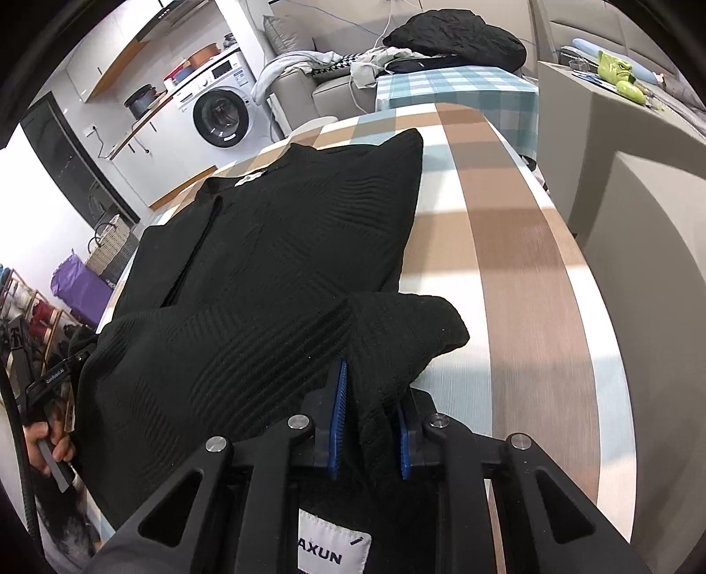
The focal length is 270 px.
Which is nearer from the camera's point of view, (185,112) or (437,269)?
(437,269)

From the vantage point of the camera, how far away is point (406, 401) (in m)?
0.094

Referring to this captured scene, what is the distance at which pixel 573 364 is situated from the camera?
0.402 feet

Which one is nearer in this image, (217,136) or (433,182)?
(433,182)

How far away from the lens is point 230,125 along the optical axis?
5.296 ft

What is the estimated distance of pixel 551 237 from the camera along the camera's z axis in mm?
171

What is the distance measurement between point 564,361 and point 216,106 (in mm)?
2425

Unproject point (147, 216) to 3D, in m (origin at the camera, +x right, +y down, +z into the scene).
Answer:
(-2.473, -0.997, 2.212)

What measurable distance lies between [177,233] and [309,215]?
261 mm

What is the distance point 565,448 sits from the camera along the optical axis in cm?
10.0

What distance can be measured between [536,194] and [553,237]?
5.9 cm

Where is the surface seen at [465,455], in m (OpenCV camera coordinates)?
(0.028, 0.041, 0.061)

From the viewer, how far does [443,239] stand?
20.0cm

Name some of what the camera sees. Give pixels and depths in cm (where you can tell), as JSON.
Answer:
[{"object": "checked tablecloth", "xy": [521, 274], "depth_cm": 16.4}, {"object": "black ribbed knit garment", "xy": [282, 238], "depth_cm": 23.4}, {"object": "white label", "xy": [333, 549]}, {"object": "grey block", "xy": [652, 247]}]

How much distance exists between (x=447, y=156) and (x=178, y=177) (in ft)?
9.238

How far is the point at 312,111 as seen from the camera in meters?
1.417

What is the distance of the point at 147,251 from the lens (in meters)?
0.347

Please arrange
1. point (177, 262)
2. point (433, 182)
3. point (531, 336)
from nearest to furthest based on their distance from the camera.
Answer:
point (531, 336), point (433, 182), point (177, 262)
